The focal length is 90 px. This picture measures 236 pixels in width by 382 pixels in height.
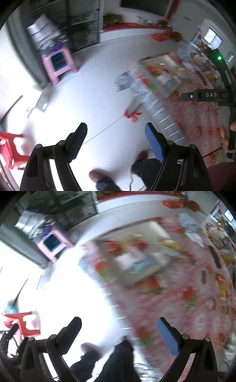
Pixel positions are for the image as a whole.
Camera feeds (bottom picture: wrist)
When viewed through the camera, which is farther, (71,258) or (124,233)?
(71,258)

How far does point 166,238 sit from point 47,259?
50.55 inches

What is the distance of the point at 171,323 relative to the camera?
25.2 cm

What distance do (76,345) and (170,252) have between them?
109.6cm

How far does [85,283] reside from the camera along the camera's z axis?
0.873 meters

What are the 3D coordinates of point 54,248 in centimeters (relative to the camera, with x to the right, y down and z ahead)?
(-75.9, -50.4, 79.9)

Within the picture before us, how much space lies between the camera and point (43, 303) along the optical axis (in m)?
0.864

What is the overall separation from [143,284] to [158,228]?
0.268m

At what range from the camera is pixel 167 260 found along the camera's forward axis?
28.3cm

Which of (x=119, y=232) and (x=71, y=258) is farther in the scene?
(x=71, y=258)

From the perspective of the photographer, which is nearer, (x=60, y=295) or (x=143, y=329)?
(x=143, y=329)

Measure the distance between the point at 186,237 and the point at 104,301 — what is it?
0.807 m

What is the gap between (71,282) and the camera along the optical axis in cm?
88.5

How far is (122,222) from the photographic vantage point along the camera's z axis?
0.989m

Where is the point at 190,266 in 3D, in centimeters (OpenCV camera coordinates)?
(30.0, -10.5, 28.2)

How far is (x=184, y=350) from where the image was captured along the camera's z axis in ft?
0.150

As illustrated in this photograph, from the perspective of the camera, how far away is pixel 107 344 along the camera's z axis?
2.511 ft
